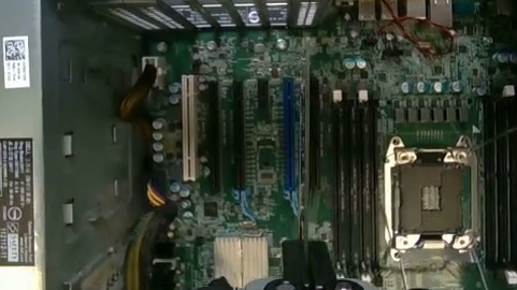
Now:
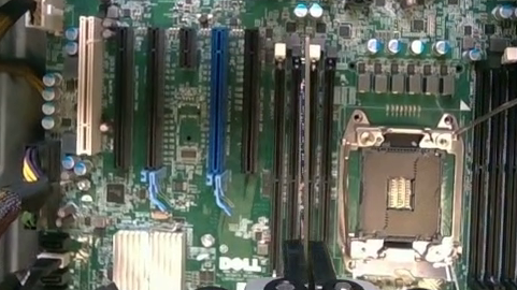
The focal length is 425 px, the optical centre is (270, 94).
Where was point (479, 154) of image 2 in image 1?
[489, 165]
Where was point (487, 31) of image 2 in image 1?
[489, 72]
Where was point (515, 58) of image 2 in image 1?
[512, 93]
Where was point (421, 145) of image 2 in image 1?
[445, 160]
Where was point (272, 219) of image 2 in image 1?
[334, 223]
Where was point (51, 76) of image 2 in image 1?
[158, 121]
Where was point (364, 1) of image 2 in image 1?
[396, 53]
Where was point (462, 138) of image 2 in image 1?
[475, 153]
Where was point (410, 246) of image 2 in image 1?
[440, 238]
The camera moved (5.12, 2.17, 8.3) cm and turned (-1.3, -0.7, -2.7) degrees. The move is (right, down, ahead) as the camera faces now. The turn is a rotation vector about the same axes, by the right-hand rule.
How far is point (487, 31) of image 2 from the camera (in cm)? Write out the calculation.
Same point in image 1: (489, 72)
Lens distortion: small
Without the rotation = (489, 72) rotated by (1.3, 0.7, 2.7) degrees = (497, 73)
Parallax in y = 73 - 31 = 42 px
Pixels from centre = 73 - 94 = -21 px
Depth = (focal length * move down - pixels from centre * move ahead) / parallax = (425 * 2.17 - (-21) * 8.3) / 42 = (922.25 - (-174.3)) / 42 = 1096.55 / 42 = 26.1 cm
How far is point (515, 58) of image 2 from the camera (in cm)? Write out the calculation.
Same point in image 1: (512, 93)
Lens distortion: small
Without the rotation = (512, 93) rotated by (1.3, 0.7, 2.7) degrees = (519, 95)
Parallax in y = 95 - 58 = 37 px
Pixels from centre = 95 - 94 = 1 px
Depth = (focal length * move down - pixels from centre * move ahead) / parallax = (425 * 2.17 - 1 * 8.3) / 37 = (922.25 - 8.3) / 37 = 913.95 / 37 = 24.7 cm
